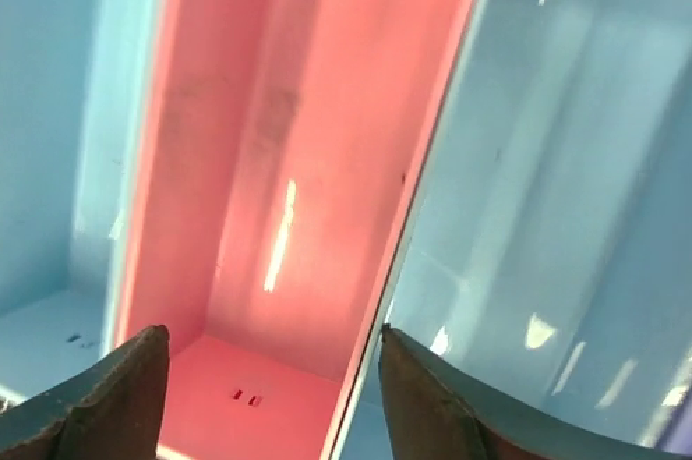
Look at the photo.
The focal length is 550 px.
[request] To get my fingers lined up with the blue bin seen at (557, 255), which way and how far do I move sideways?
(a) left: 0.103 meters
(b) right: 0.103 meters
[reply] b
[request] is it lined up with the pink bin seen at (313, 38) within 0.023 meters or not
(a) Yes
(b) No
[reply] b
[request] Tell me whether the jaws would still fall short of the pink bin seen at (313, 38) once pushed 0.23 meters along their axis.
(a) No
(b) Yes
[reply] a
